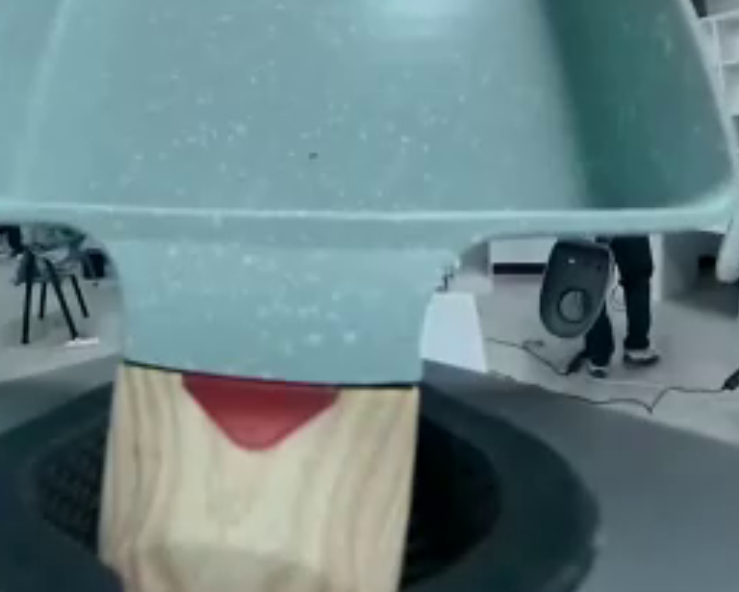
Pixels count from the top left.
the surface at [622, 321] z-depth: 2899 mm.
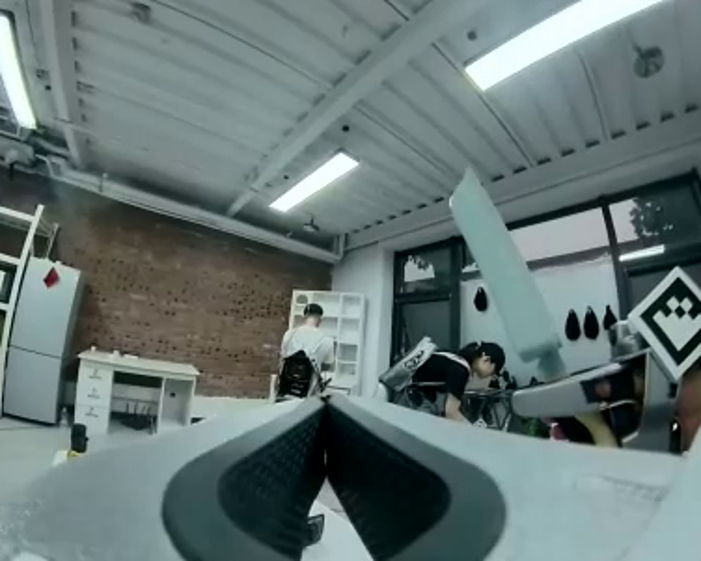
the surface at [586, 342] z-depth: 2210 mm.
